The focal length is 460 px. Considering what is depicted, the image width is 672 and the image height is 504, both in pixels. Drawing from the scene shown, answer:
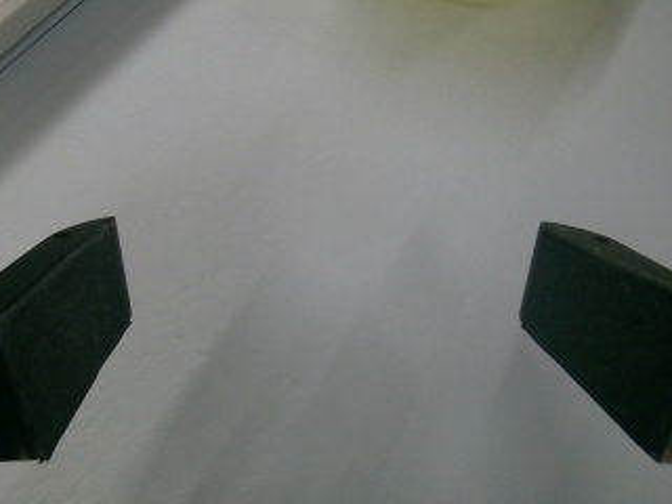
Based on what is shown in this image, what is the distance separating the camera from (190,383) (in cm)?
12.8

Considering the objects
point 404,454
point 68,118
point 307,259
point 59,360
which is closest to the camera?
point 59,360

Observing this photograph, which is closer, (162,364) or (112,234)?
(112,234)

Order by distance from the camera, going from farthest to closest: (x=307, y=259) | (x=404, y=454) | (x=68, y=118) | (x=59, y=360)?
1. (x=68, y=118)
2. (x=307, y=259)
3. (x=404, y=454)
4. (x=59, y=360)

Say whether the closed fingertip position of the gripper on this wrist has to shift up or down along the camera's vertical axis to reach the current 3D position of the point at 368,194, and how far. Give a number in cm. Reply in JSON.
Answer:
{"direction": "up", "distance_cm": 2.1}

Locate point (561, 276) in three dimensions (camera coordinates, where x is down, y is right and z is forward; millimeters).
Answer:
(5, 43, 91)

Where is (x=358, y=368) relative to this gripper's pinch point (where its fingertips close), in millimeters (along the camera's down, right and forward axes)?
(31, 7, 19)

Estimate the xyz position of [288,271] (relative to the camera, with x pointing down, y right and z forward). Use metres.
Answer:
(0.006, -0.015, 0.142)

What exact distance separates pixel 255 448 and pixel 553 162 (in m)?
0.132

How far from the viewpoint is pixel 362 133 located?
0.165 metres

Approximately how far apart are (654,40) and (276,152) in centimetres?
14.9

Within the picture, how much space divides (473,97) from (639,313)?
117mm

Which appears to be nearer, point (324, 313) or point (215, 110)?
point (324, 313)

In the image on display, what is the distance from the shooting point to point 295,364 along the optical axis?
13.1 centimetres

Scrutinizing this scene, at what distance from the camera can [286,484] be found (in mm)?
118

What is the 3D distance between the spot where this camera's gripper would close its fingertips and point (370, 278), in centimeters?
3.2

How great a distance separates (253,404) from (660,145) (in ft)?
0.518

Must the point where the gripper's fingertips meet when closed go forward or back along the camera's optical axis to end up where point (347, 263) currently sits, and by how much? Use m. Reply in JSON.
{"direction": "forward", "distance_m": 0.032}

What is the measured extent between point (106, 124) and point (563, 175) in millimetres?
165

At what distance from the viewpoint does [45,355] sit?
6.7cm

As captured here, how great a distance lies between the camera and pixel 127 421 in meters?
0.123

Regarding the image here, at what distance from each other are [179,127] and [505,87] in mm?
122

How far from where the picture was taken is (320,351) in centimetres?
13.2

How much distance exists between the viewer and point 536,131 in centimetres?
16.5

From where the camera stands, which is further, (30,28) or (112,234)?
(30,28)

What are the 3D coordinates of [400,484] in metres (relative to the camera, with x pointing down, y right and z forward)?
(0.060, 0.016, 0.118)

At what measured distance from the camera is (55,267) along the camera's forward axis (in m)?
0.071
